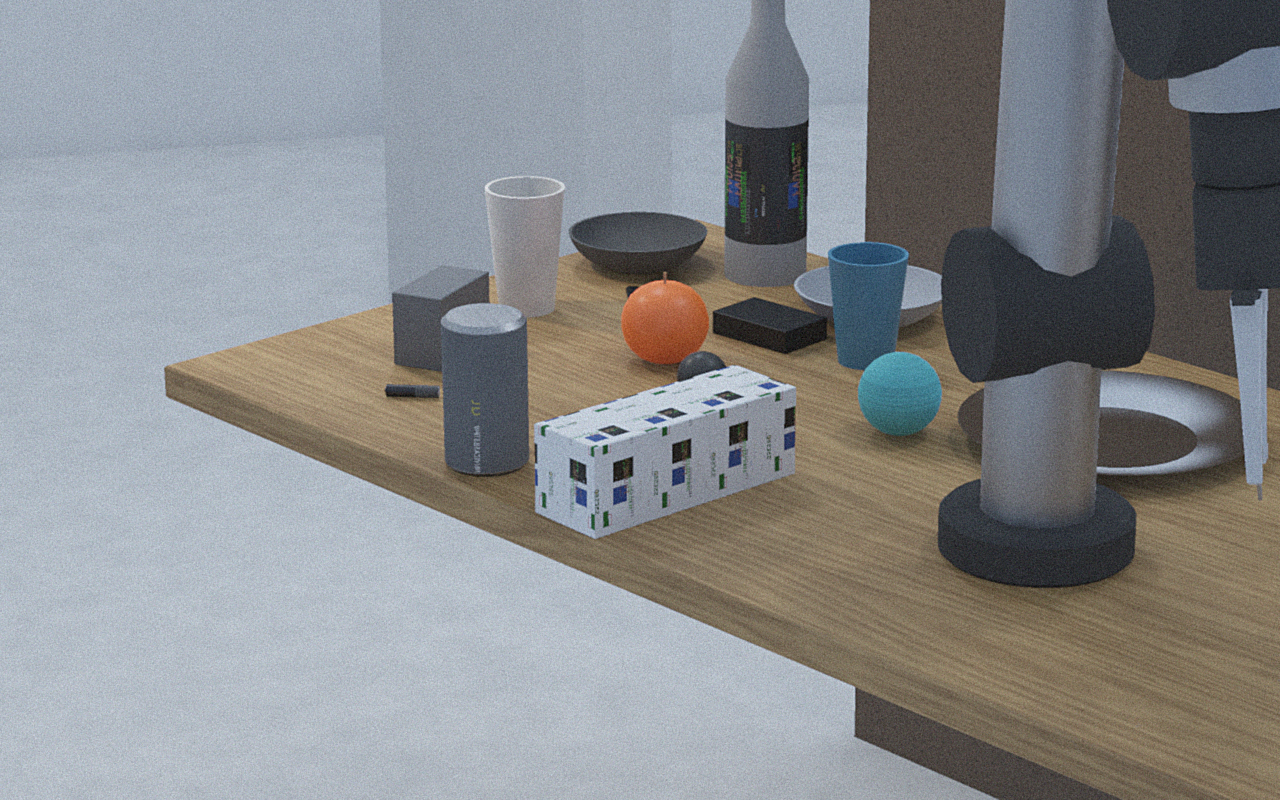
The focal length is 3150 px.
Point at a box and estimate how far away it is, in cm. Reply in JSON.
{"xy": [769, 325], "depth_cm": 270.5}
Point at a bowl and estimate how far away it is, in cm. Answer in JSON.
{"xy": [638, 240], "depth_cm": 297.9}
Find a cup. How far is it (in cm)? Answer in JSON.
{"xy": [866, 300], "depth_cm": 263.0}
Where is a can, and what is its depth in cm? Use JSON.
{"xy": [485, 389], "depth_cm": 239.9}
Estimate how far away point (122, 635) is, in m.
3.740
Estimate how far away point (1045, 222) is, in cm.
215.1
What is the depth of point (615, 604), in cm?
382.0
